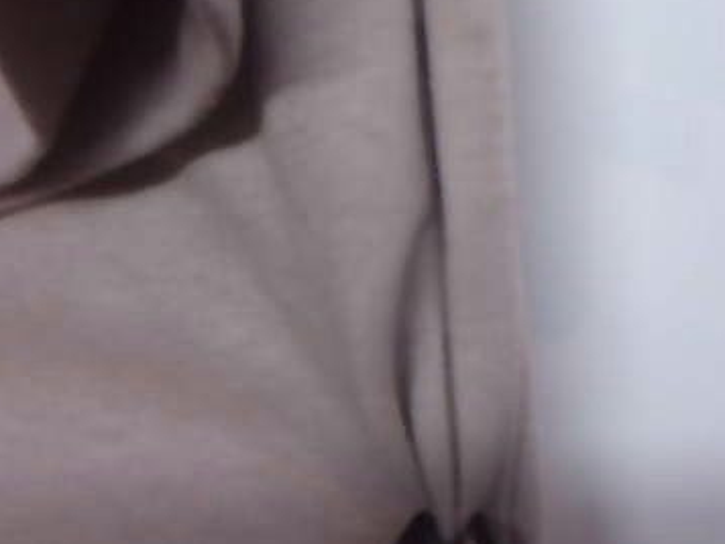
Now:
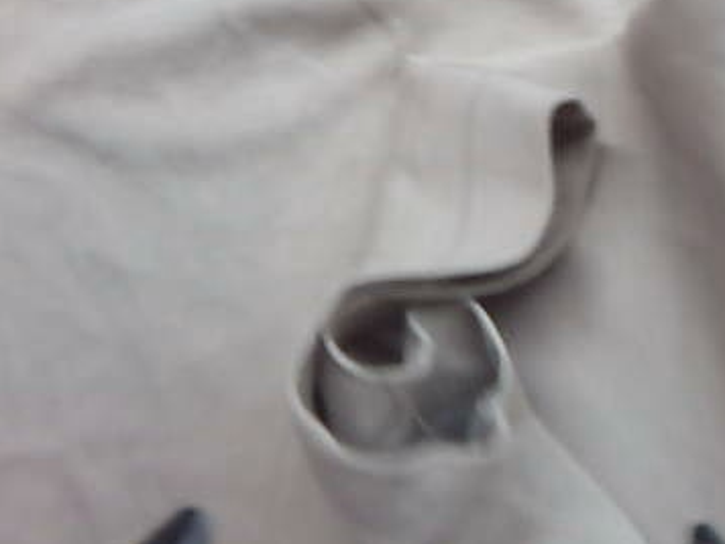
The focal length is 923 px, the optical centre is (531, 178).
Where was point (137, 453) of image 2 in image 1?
out of view
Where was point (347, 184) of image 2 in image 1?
out of view
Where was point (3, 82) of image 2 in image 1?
out of view
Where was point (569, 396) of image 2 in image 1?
out of view
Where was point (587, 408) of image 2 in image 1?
out of view
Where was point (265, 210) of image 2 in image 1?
out of view
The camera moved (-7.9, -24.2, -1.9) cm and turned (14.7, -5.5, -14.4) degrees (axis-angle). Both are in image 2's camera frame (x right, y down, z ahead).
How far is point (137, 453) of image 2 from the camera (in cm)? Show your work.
Match in image 1: out of view, so can't triangulate
Estimated depth ≈ 24.2 cm
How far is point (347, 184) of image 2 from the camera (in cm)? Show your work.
Match in image 1: out of view, so can't triangulate
Estimated depth ≈ 24.1 cm
